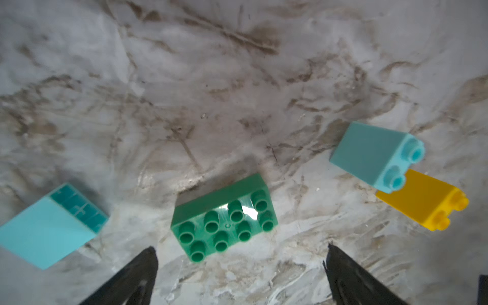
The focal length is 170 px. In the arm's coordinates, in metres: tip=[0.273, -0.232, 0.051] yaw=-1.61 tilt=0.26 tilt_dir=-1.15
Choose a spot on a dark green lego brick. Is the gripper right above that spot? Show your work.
Dark green lego brick: at (217, 220)
Where the gripper would land: (234, 229)
Error right in the picture ≈ -0.011 m
Error up in the picture ≈ 0.010 m
Picture right, in the arm's axes = (cos(yaw), sin(yaw)) = (cos(-1.61), sin(-1.61)) = (-0.039, -0.999)
Picture up, in the arm's axes = (-sin(yaw), cos(yaw)) = (0.999, -0.039)
Move = error right * picture right + error up * picture up = -0.011 * (-0.039, -0.999) + 0.010 * (0.999, -0.039) = (0.010, 0.011) m
Goal = tip + move = (0.273, -0.232) + (0.010, 0.011) = (0.283, -0.221) m
Length of the move = sqrt(0.010^2 + 0.011^2) = 0.015 m
Lined up (within 0.02 m)? 0.015 < 0.02, so yes
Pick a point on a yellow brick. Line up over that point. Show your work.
Yellow brick: at (427, 198)
Where the gripper would land: (234, 229)
Error right in the picture ≈ 0.142 m
Error up in the picture ≈ 0.011 m
Picture right, in the arm's axes = (cos(yaw), sin(yaw)) = (cos(-1.61), sin(-1.61)) = (-0.039, -0.999)
Picture up, in the arm's axes = (-sin(yaw), cos(yaw)) = (0.999, -0.039)
Move = error right * picture right + error up * picture up = 0.142 * (-0.039, -0.999) + 0.011 * (0.999, -0.039) = (0.005, -0.142) m
Goal = tip + move = (0.273, -0.232) + (0.005, -0.142) = (0.278, -0.374) m
Length of the move = sqrt(0.005^2 + (-0.142)^2) = 0.142 m
Lined up already (within 0.02 m)? 0.142 >= 0.02, so no
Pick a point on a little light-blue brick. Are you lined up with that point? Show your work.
Little light-blue brick: at (63, 220)
Where the gripper would land: (234, 229)
Error right in the picture ≈ -0.095 m
Error up in the picture ≈ 0.017 m
Picture right, in the arm's axes = (cos(yaw), sin(yaw)) = (cos(-1.61), sin(-1.61)) = (-0.039, -0.999)
Picture up, in the arm's axes = (-sin(yaw), cos(yaw)) = (0.999, -0.039)
Move = error right * picture right + error up * picture up = -0.095 * (-0.039, -0.999) + 0.017 * (0.999, -0.039) = (0.021, 0.094) m
Goal = tip + move = (0.273, -0.232) + (0.021, 0.094) = (0.294, -0.138) m
Length of the move = sqrt(0.021^2 + 0.094^2) = 0.096 m
Lined up (within 0.02 m)? 0.096 >= 0.02, so no
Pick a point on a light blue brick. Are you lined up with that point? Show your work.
Light blue brick: at (377, 153)
Where the gripper would land: (234, 229)
Error right in the picture ≈ 0.087 m
Error up in the picture ≈ 0.046 m
Picture right, in the arm's axes = (cos(yaw), sin(yaw)) = (cos(-1.61), sin(-1.61)) = (-0.039, -0.999)
Picture up, in the arm's axes = (-sin(yaw), cos(yaw)) = (0.999, -0.039)
Move = error right * picture right + error up * picture up = 0.087 * (-0.039, -0.999) + 0.046 * (0.999, -0.039) = (0.043, -0.089) m
Goal = tip + move = (0.273, -0.232) + (0.043, -0.089) = (0.316, -0.321) m
Length of the move = sqrt(0.043^2 + (-0.089)^2) = 0.099 m
Lined up (within 0.02 m)? 0.099 >= 0.02, so no
